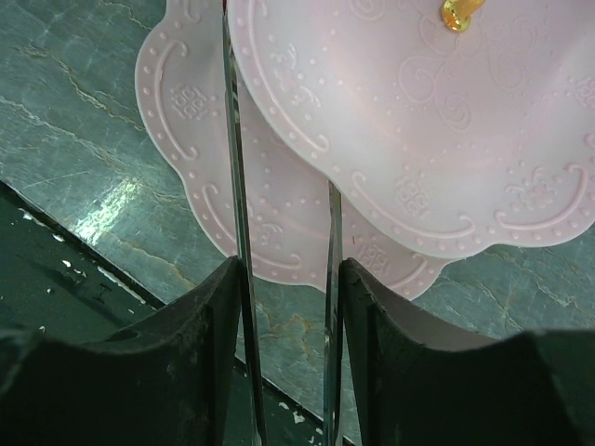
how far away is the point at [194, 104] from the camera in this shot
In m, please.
0.212 m.
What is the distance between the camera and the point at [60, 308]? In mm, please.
189 mm.
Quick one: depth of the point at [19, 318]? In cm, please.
18.3 cm.
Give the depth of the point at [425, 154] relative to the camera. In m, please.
0.144 m.
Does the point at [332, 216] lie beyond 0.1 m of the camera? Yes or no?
Yes.
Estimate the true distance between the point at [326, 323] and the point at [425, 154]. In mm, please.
126 mm.
